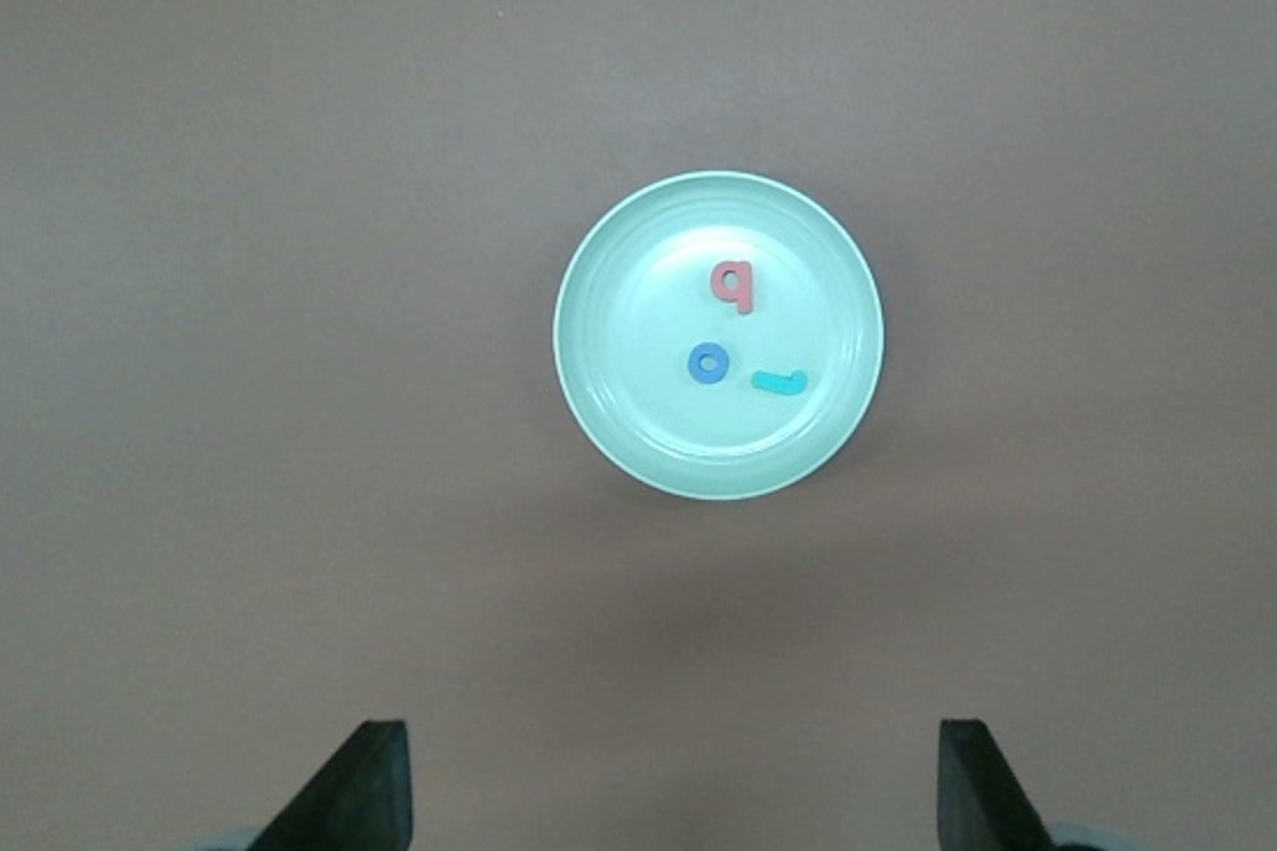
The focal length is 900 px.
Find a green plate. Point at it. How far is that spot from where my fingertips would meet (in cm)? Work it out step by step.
Where the fingertips would meet: pixel (677, 739), depth ≈ 16.4 cm
Green plate: pixel (718, 331), depth ≈ 55.8 cm
Forward = object depth - fingertip depth = 55.8 - 16.4 = 39.4 cm
Right of the fingertips ≈ 0.1 cm
Down from the fingertips ≈ -10.5 cm
Straight-line distance = √(forward² + right² + down²) = √(39.4² + 0.1² + (-10.5)²) = 40.8 cm
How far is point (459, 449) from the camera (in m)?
0.575
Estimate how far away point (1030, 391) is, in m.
0.571
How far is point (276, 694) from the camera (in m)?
0.601
